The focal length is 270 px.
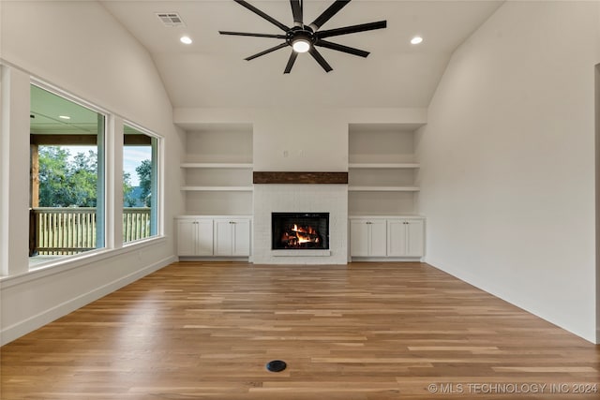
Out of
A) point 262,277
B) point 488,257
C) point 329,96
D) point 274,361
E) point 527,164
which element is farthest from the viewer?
point 329,96

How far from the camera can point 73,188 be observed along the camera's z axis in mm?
3133

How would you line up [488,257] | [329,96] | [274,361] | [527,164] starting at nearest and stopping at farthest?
1. [274,361]
2. [527,164]
3. [488,257]
4. [329,96]

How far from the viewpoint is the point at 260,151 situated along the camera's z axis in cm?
534

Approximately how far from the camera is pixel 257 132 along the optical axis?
17.5 ft

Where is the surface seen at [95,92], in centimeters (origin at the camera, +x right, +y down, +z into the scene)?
(-246, -130, 321)

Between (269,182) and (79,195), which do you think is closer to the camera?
(79,195)

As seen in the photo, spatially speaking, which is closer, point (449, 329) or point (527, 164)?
point (449, 329)

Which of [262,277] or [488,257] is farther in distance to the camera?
[262,277]

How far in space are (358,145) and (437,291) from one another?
138 inches

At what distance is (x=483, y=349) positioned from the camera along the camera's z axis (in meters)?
2.15

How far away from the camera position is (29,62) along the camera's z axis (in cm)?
242

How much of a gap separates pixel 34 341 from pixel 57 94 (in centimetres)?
239

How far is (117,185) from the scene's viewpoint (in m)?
3.66

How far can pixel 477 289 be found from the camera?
12.0 ft

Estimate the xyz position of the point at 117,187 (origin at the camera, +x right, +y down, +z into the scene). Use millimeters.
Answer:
(-2495, -167, 3662)

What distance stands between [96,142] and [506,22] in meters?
5.32

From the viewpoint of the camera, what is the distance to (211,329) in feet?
8.16

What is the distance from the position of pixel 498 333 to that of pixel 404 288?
1368mm

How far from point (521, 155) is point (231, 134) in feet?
16.8

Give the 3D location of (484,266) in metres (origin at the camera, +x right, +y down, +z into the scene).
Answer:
(2.52, 0.91, 3.66)

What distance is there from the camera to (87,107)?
3.21 m

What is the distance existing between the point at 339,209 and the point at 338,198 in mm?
223
